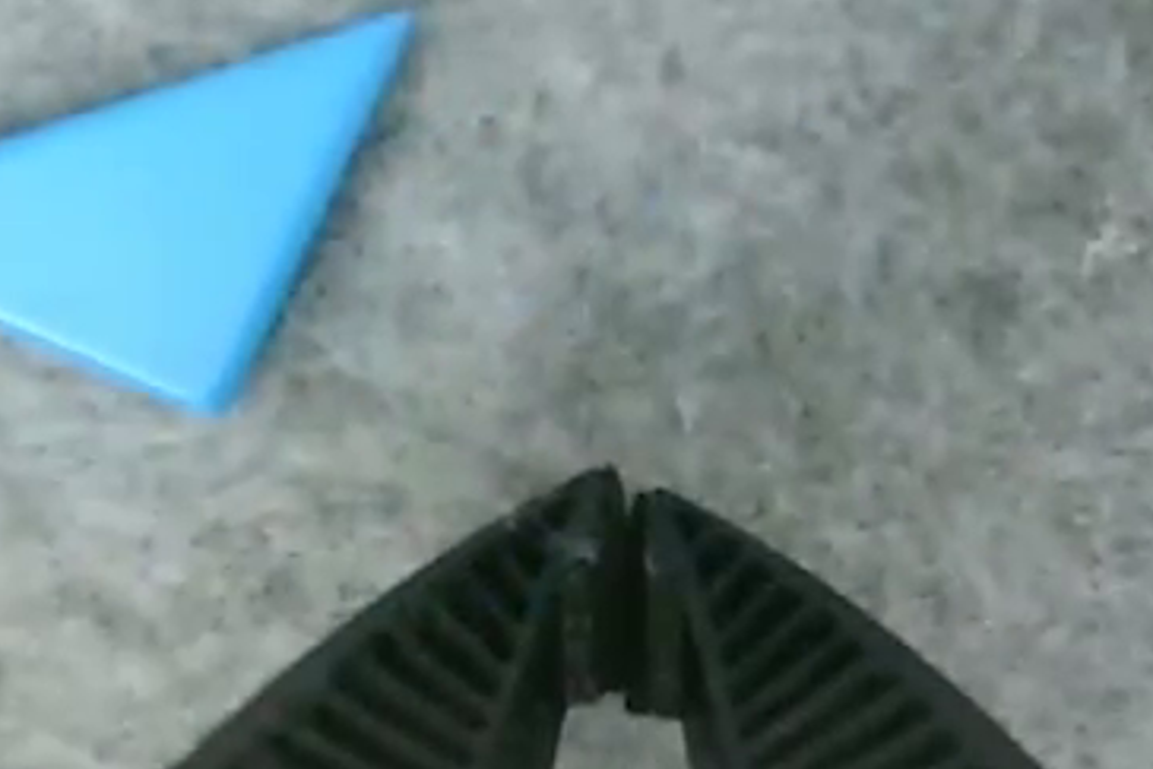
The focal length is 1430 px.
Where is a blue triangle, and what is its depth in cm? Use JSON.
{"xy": [125, 216], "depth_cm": 10.6}
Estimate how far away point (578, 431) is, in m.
0.12
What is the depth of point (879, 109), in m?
0.12
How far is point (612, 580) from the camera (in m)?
0.11
